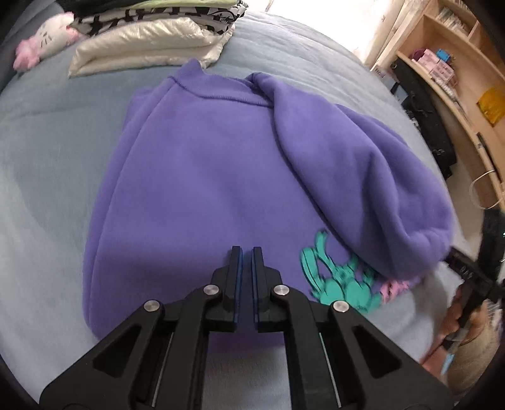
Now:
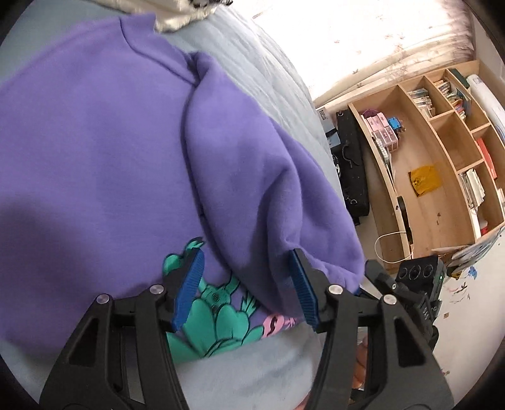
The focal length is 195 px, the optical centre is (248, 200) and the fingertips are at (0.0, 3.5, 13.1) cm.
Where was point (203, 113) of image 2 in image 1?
[291, 130]
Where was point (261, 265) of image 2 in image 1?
[375, 240]
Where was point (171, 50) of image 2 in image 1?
[230, 83]
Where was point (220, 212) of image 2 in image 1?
[332, 205]
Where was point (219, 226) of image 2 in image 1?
[335, 217]
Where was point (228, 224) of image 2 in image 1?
[341, 213]
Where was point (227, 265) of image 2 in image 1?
[347, 247]
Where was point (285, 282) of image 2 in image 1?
[395, 251]
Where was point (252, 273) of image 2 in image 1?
[368, 249]
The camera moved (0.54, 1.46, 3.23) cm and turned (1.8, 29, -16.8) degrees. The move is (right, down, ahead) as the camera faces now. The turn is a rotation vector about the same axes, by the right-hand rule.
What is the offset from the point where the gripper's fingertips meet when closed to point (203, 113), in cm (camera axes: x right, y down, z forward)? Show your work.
Match in image 1: (291, 130)
Lens distortion: too large to triangulate
Depth by eye ≈ 15.9 cm
Right of the camera ≈ -3.9 cm
Down from the camera ≈ -7.7 cm
From the fingertips = (right, down, depth) - fingertips = (-3.9, -7.7, 15.9) - (0.0, 3.5, 13.1) = (-3.9, -11.2, 2.8) cm
Would the fingertips close on that exact spot? no
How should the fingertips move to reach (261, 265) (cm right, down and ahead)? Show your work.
Match in image 1: (375, 240)
Lens distortion: too large to triangulate
Depth by eye ≈ 14.2 cm
Right of the camera ≈ 1.0 cm
Down from the camera ≈ 4.9 cm
From the fingertips = (right, down, depth) - fingertips = (1.0, 4.9, 14.2) - (0.0, 3.5, 13.1) = (1.0, 1.4, 1.1) cm
Would the fingertips close on that exact spot? maybe
